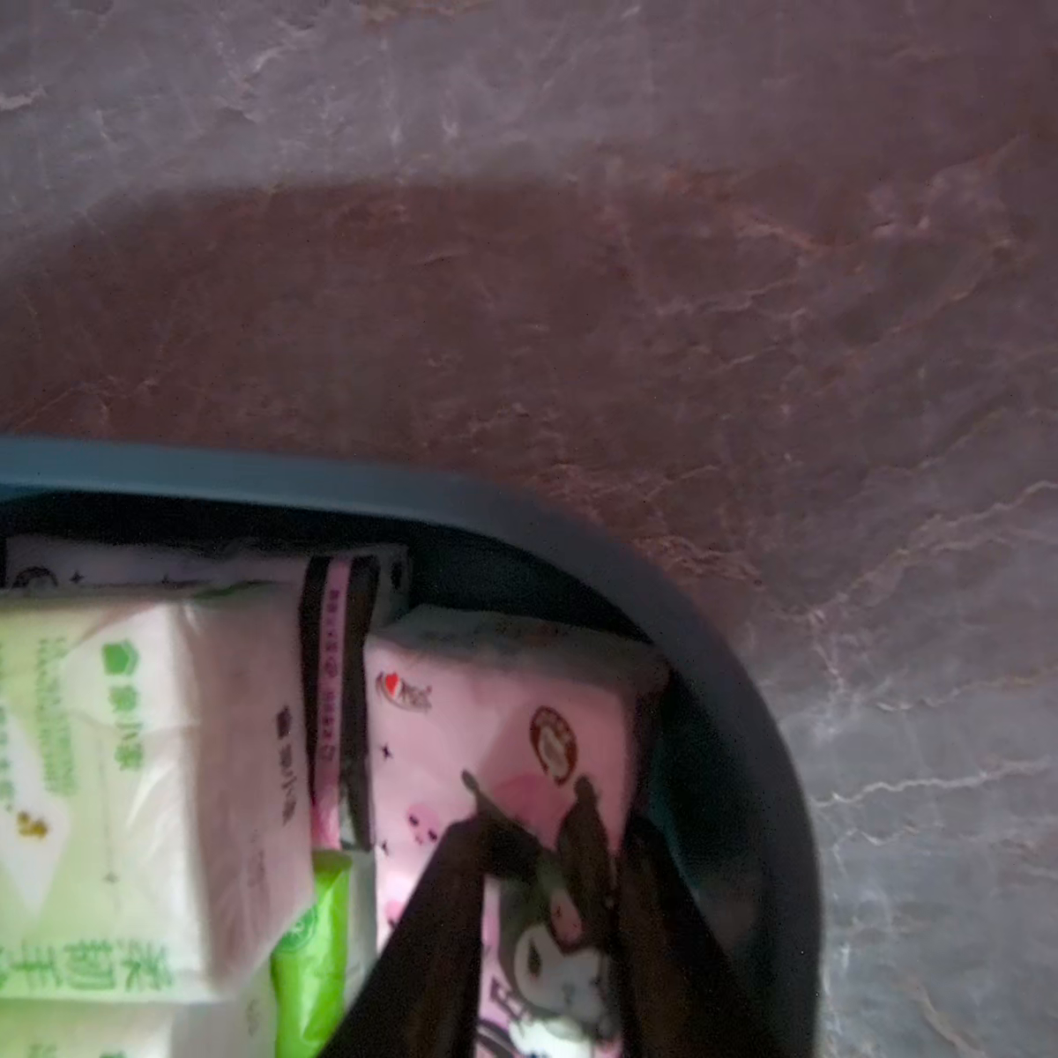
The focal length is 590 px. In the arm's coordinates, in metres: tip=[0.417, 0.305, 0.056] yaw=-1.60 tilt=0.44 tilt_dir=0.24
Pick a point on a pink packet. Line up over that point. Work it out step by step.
Pink packet: pixel (509, 715)
Where the gripper would land: (542, 856)
Error right in the image ≈ -0.005 m
Error up in the image ≈ 0.024 m
Image right, in the arm's axes = (cos(yaw), sin(yaw)) = (cos(-1.60), sin(-1.60)) = (-0.029, -1.000)
Image up, in the arm's axes = (-sin(yaw), cos(yaw)) = (1.000, -0.029)
Move = error right · image right + error up · image up = -0.005 · (-0.029, -1.000) + 0.024 · (1.000, -0.029) = (0.024, 0.004) m
New position = tip + move = (0.417, 0.305) + (0.024, 0.004) = (0.441, 0.309) m
Distance to move = √(0.024² + 0.004²) = 0.024 m
Lined up already (within 0.02 m)? 0.024 ≥ 0.02, so no
